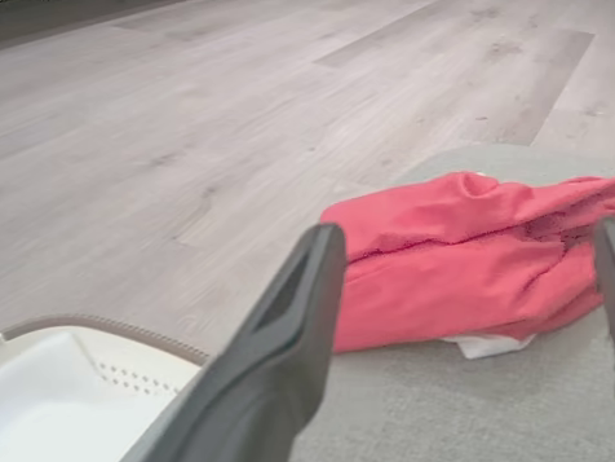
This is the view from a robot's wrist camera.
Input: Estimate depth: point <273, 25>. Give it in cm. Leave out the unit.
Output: 224.8
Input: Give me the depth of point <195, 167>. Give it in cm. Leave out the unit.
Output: 133.8
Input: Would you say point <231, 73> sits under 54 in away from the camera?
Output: no
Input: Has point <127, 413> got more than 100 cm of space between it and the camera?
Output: no
